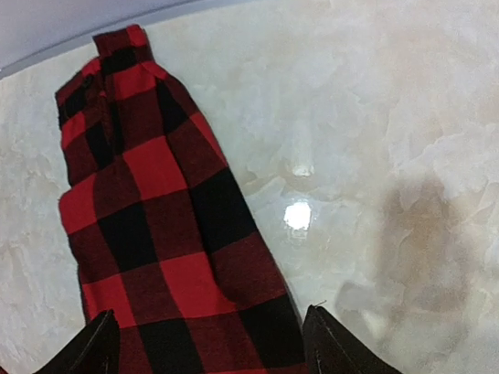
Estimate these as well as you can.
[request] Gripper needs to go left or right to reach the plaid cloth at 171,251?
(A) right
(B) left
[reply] B
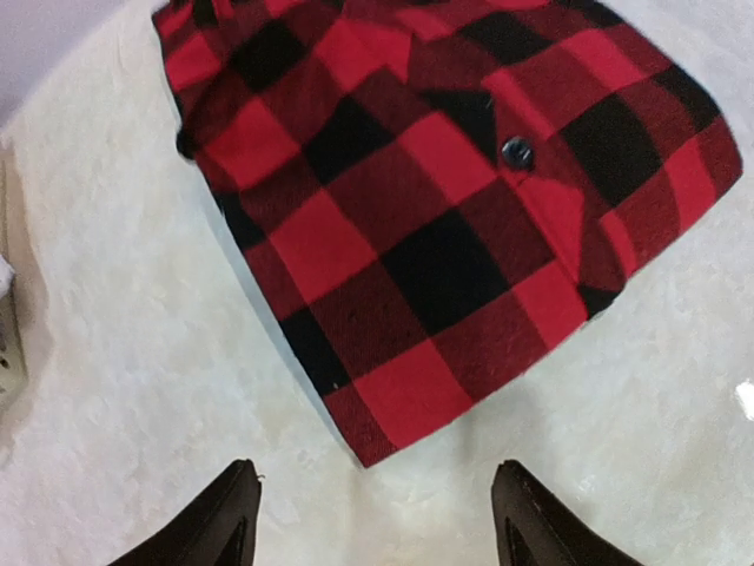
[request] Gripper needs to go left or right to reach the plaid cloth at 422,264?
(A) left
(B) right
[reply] B
